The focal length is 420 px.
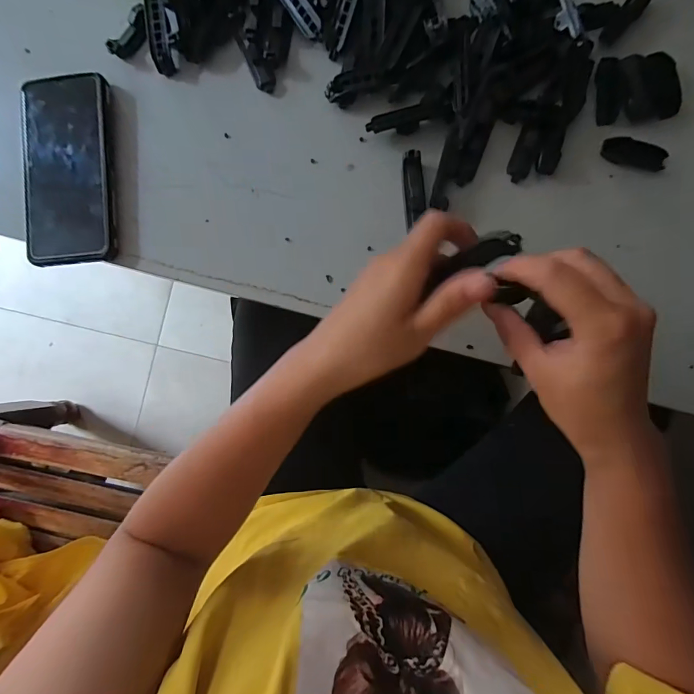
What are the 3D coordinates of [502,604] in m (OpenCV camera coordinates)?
(0.127, 0.212, 0.341)

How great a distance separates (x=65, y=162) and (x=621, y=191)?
0.48 m

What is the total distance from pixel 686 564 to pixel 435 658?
0.535ft

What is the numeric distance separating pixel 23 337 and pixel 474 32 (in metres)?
1.11

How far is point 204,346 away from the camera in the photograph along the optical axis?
992 millimetres

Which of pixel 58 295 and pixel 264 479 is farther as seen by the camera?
pixel 58 295

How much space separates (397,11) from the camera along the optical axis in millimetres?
350

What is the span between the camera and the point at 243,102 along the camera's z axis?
0.38 meters

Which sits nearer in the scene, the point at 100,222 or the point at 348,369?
the point at 348,369

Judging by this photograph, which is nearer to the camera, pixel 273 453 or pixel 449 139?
pixel 273 453

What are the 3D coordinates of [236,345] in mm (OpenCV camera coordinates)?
(-138, -2, 520)

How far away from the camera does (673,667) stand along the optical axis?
9.85 inches

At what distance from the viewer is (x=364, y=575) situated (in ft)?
0.93

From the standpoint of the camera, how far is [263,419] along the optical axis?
0.26m

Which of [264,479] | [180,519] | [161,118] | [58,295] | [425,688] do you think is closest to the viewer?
[425,688]

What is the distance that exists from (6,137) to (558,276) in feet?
1.58

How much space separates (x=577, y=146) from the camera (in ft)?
1.15

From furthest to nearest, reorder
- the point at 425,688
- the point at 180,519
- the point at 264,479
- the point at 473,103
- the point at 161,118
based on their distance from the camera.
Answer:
the point at 161,118, the point at 473,103, the point at 264,479, the point at 180,519, the point at 425,688

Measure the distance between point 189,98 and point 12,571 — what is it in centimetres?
67.0

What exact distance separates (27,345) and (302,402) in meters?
1.03

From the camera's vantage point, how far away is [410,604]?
0.26m

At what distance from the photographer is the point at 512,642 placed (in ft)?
0.96

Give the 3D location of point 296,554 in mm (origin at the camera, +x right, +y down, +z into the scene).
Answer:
(-42, 169, 338)
